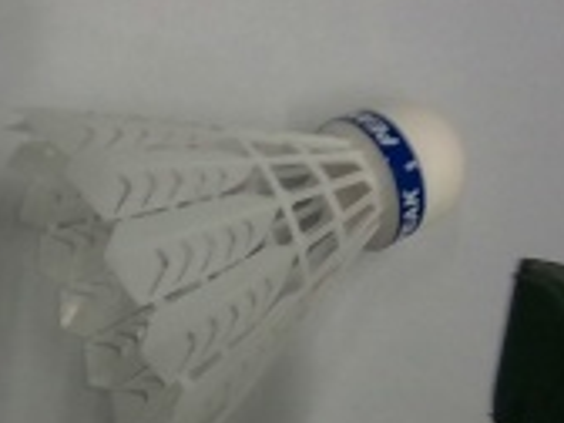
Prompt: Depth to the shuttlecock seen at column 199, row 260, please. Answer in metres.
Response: ~0.099 metres

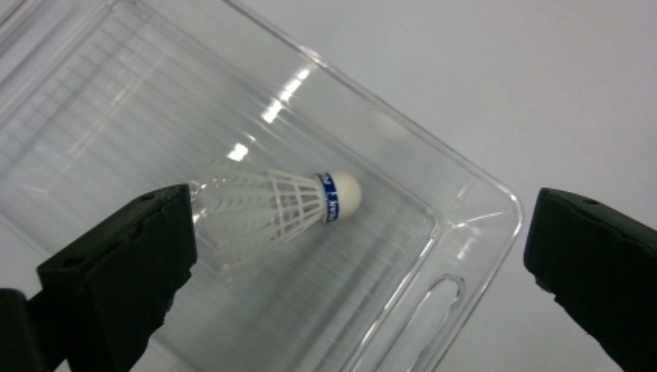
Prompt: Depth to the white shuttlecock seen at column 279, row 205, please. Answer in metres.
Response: ~0.185 metres

